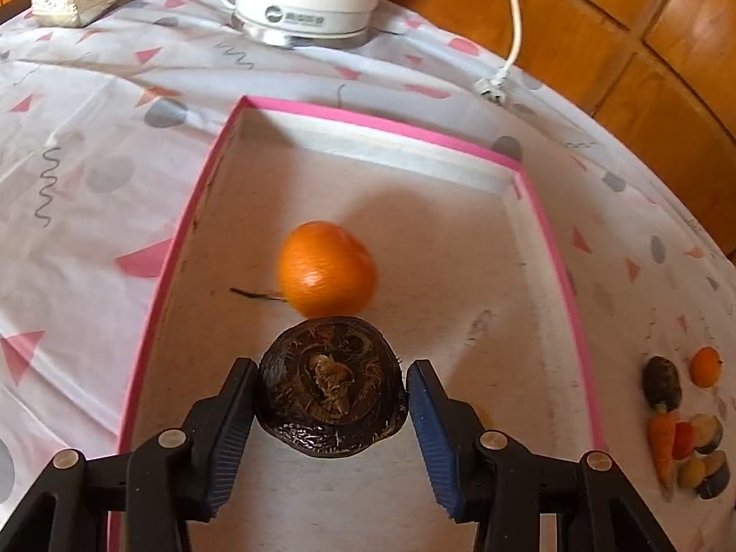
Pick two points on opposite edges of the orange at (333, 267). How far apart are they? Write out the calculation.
Actual size ~ 3.7 cm
Opposite edges: (277, 271), (375, 265)
Apparent size = sqrt((375 - 277)**2 + (271 - 265)**2) = 98 px
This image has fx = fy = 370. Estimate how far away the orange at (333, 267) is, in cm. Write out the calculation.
Distance = focal length * actual size / apparent size = 370 * 3.7 / 98 = 14.0 cm
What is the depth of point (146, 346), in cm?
10.9
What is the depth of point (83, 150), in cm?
18.4
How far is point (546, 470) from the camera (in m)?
0.063
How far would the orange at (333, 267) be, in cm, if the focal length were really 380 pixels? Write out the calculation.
Distance = focal length * actual size / apparent size = 380 * 3.7 / 98 = 14.3 cm
